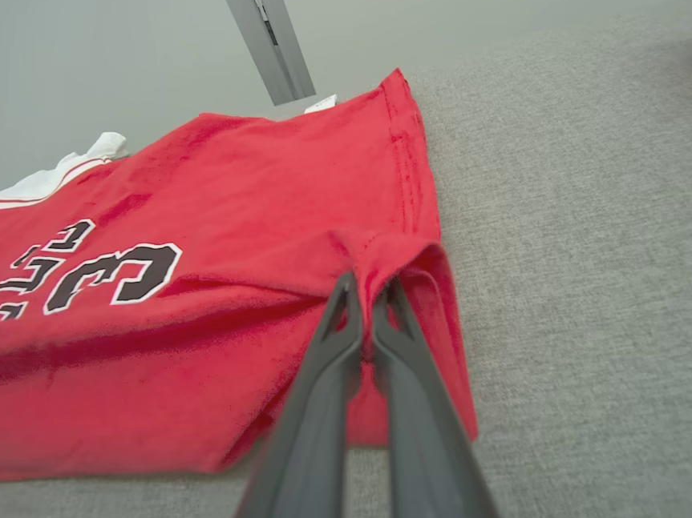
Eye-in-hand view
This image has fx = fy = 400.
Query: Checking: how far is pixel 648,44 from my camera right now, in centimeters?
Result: Roughly 24 centimeters from the viewpoint.
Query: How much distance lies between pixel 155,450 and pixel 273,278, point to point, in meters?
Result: Around 0.07 meters.
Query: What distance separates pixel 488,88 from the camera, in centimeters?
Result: Pixel 488,88 sits about 26 centimeters away.
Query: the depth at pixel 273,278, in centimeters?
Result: That's 14 centimeters.
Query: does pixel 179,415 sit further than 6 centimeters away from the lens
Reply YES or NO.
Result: YES
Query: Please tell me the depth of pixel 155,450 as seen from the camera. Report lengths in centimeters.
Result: Somewhere near 14 centimeters.
